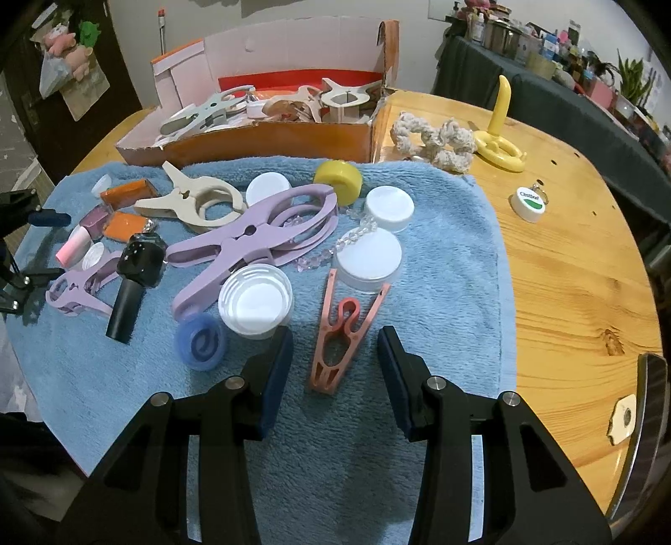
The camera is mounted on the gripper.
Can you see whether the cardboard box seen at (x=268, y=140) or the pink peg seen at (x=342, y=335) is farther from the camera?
the cardboard box
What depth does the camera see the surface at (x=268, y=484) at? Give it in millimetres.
about 86 mm
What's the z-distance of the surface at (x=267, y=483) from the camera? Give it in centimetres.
about 8.7 cm
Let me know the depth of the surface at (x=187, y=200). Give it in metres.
about 0.155 m
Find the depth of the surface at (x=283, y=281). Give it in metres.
about 0.128 m
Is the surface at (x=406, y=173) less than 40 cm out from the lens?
yes
